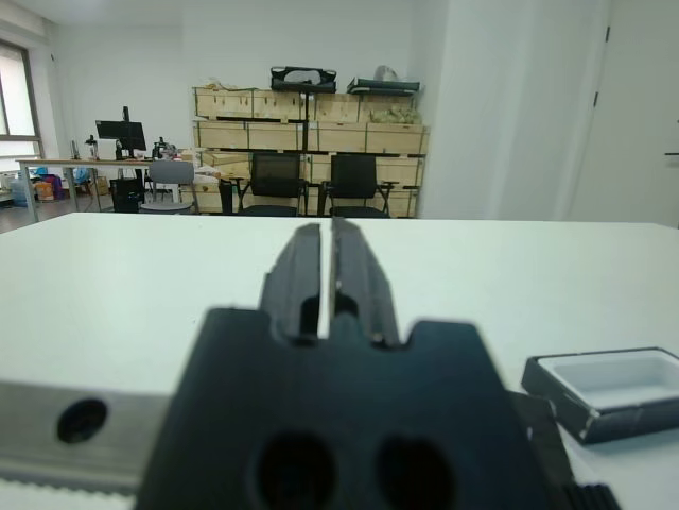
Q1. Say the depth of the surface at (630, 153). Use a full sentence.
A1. The z-distance from the camera to the surface at (630, 153) is 2.04m.

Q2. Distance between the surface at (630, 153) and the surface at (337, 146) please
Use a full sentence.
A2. A string stretched from the surface at (630, 153) to the surface at (337, 146) would measure 2.17m.

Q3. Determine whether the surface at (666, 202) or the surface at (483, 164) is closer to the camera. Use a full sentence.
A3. Looking at the surface at (666, 202) and the surface at (483, 164), what sits nearer the lens is the surface at (666, 202).

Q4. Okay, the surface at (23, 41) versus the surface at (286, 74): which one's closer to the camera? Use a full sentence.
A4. Between the surface at (23, 41) and the surface at (286, 74), the one that comes first in depth is the surface at (286, 74).

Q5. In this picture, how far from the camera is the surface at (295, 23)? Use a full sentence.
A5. The z-distance from the camera to the surface at (295, 23) is 3.26m.

